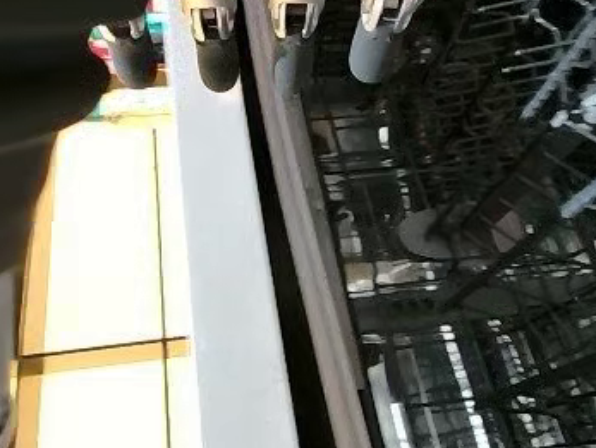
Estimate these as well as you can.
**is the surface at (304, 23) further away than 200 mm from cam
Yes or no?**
no

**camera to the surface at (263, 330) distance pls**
around 213 mm

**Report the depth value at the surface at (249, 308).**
around 215 mm

